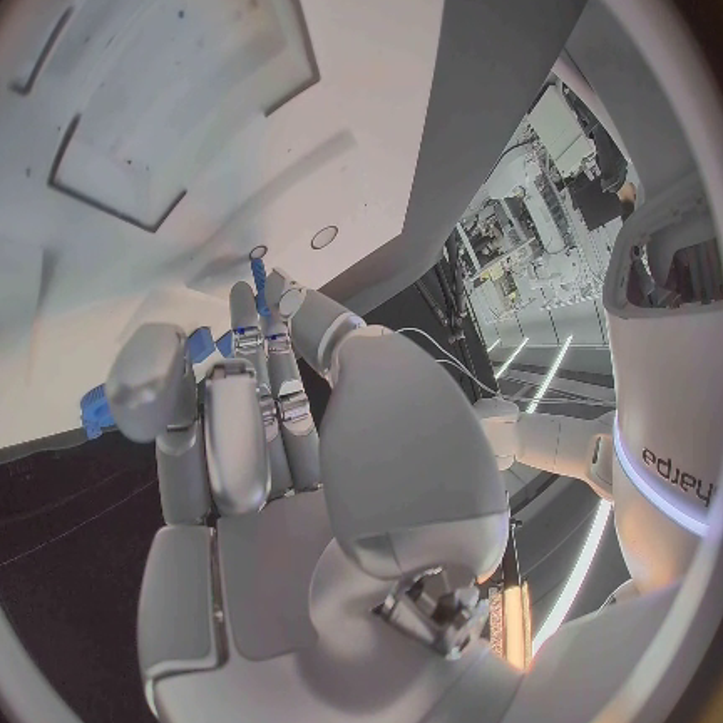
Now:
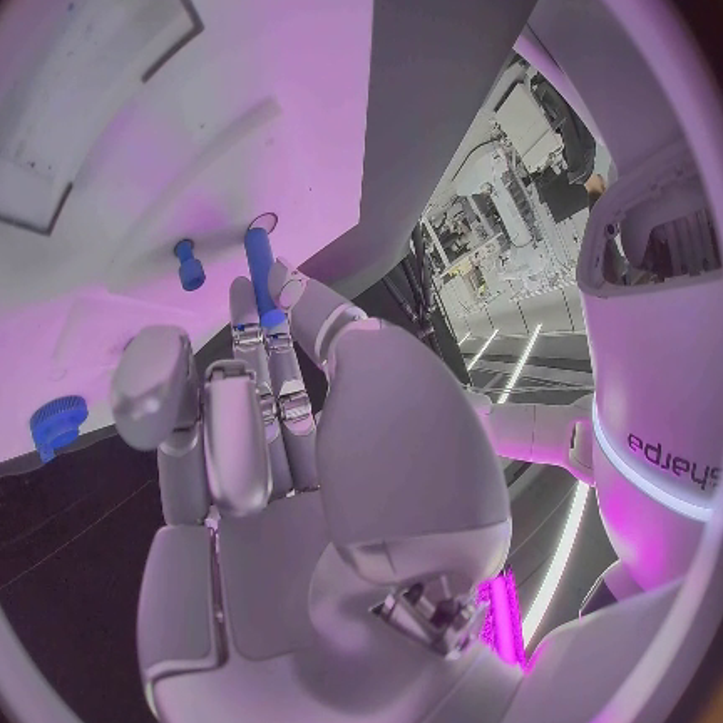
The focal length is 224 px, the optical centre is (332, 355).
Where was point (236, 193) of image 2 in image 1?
[308, 208]
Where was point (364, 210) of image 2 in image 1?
[407, 220]
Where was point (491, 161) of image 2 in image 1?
[524, 164]
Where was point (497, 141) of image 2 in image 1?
[530, 143]
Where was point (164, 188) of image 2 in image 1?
[252, 201]
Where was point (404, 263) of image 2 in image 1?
[436, 268]
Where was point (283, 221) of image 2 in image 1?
[341, 232]
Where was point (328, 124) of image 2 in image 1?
[388, 152]
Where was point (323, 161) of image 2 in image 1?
[380, 182]
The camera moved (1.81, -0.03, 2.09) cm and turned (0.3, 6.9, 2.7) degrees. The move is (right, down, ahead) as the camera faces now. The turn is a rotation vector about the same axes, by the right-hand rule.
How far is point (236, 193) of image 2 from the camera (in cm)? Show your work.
Same point in image 1: (308, 208)
Lens distortion: too large to triangulate
Depth by eye ≈ 10.0 cm
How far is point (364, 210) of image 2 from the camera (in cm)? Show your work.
Same point in image 1: (407, 220)
Lens distortion: too large to triangulate
Depth by eye ≈ 21.4 cm
